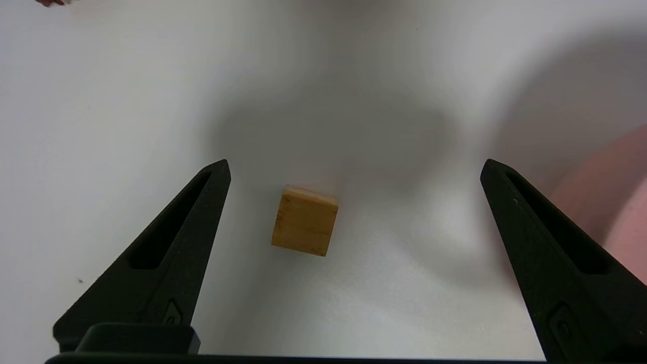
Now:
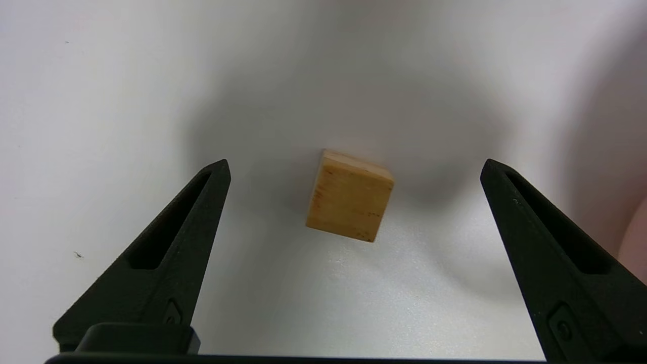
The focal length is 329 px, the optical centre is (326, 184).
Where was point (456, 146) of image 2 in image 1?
[394, 180]
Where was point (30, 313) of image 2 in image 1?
[27, 336]
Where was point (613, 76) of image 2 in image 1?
[510, 124]
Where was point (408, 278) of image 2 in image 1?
[364, 294]
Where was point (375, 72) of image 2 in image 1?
[326, 124]
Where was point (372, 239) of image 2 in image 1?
[324, 254]
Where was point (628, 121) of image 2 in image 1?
[528, 158]
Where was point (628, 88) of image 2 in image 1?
[523, 133]
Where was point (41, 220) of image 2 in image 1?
[49, 249]
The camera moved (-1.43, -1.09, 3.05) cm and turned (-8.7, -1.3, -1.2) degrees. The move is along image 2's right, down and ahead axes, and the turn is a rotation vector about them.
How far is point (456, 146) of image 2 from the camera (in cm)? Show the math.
In image 1: (394, 180)
Lens distortion: small
Corrected for the turn = (394, 180) rotated by (8.7, 1.3, 1.2) degrees = (403, 131)
Shift in x = 403 - 456 = -53 px
Pixels from centre = 403 - 326 = 77 px
Depth = (focal length * move right - pixels from centre * move ahead) / shift = (329 * (-1.43) - 77 * 3.05) / (-53) = (-470.47 - 234.85) / (-53) = -705.32 / (-53) = 13.3 cm
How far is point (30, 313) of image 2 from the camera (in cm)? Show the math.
In image 1: (27, 336)
Lens distortion: small
Corrected for the turn = (27, 336) rotated by (8.7, 1.3, 1.2) degrees = (53, 271)
Shift in y = 271 - 313 = -42 px
Pixels from centre = 271 - 184 = 87 px
Depth = (focal length * move down - pixels from centre * move ahead) / shift = (329 * (-1.09) - 87 * 3.05) / (-42) = (-358.61 - 265.35) / (-42) = -623.96 / (-42) = 14.9 cm
